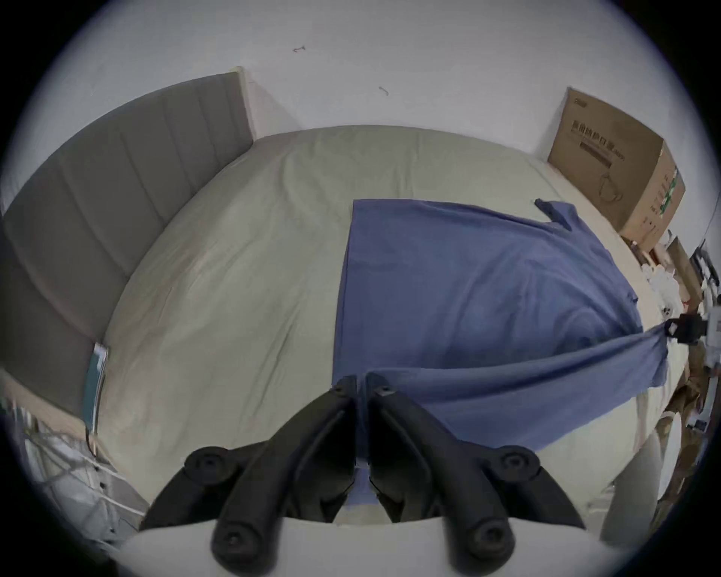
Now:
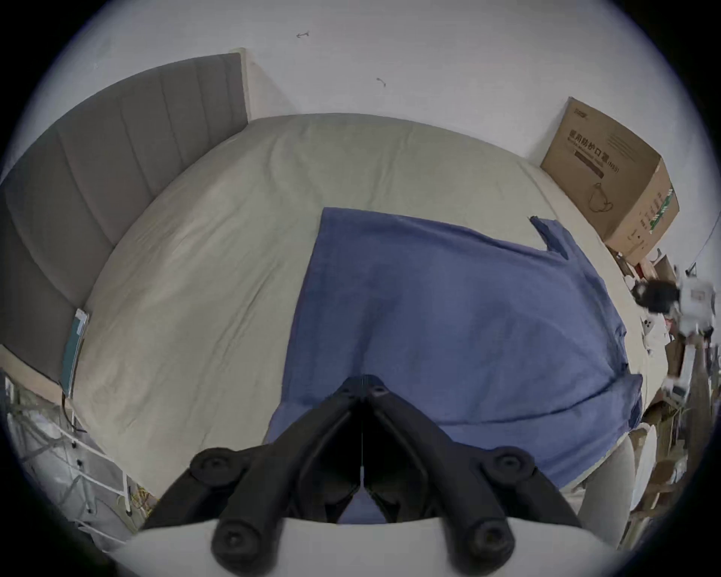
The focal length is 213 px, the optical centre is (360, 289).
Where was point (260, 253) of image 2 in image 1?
[289, 277]
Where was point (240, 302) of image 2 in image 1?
[274, 331]
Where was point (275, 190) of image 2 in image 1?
[295, 209]
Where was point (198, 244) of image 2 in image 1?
[220, 271]
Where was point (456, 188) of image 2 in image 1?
[475, 192]
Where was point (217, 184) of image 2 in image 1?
[232, 206]
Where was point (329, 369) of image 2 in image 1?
hidden
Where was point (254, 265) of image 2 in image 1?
[284, 290]
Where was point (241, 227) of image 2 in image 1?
[265, 250]
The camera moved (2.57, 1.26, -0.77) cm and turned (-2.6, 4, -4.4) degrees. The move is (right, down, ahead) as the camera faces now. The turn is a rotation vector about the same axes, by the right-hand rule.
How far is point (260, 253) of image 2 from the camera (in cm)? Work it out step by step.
Same point in image 1: (289, 277)
Lens distortion: too large to triangulate
Depth by eye ~ 25.2 cm
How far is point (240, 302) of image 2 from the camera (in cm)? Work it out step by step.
Same point in image 1: (274, 331)
Lens distortion: too large to triangulate
Depth by eye ~ 21.3 cm
